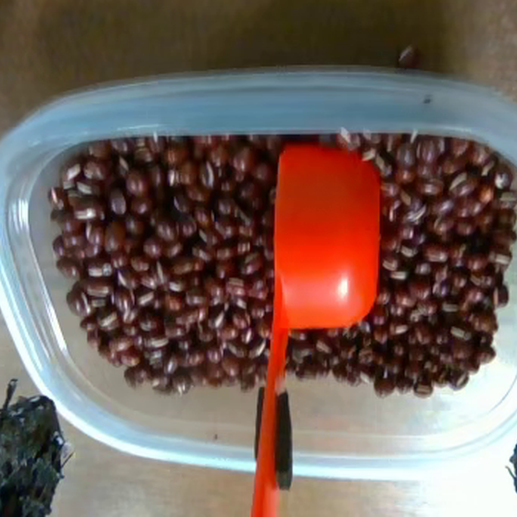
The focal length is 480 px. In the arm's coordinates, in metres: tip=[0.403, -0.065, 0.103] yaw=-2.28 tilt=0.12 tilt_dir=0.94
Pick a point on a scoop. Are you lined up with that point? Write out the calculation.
Scoop: pixel (327, 182)
Where the gripper would land: (315, 305)
Offset right in the image ≈ 0.002 m
Offset up in the image ≈ 0.033 m
Image right, in the arm's axes = (cos(yaw), sin(yaw)) = (cos(-2.28), sin(-2.28)) = (-0.651, -0.759)
Image up, in the arm's axes = (-sin(yaw), cos(yaw)) = (0.759, -0.651)
Move = offset right × image right + offset up × image up = 0.002 × (-0.651, -0.759) + 0.033 × (0.759, -0.651) = (0.024, -0.023) m
New position = tip + move = (0.403, -0.065) + (0.024, -0.023) = (0.427, -0.088) m
Length of the move = √(0.024² + (-0.023)²) = 0.033 m
Lined up (within 0.02 m)? 0.033 ≥ 0.02, so no
